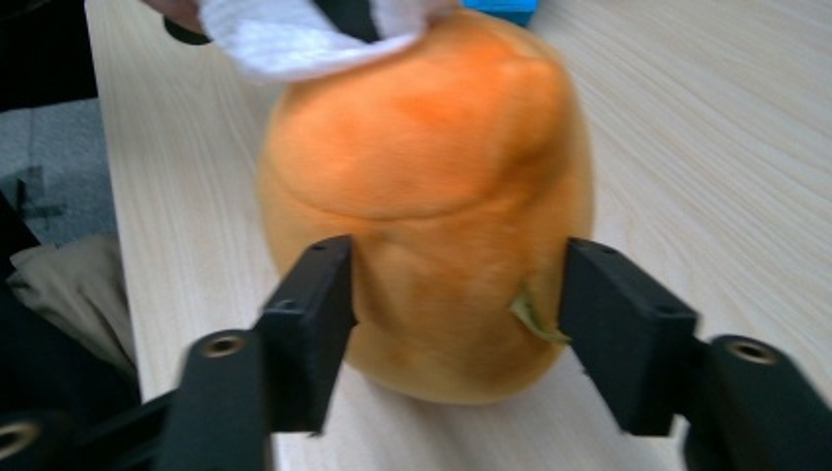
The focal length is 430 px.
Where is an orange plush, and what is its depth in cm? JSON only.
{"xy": [426, 156], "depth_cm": 11.0}
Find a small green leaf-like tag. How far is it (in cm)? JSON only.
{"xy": [520, 309], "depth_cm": 10.7}
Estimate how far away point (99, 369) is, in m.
0.27
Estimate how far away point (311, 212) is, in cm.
12.3
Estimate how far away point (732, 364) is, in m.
0.06
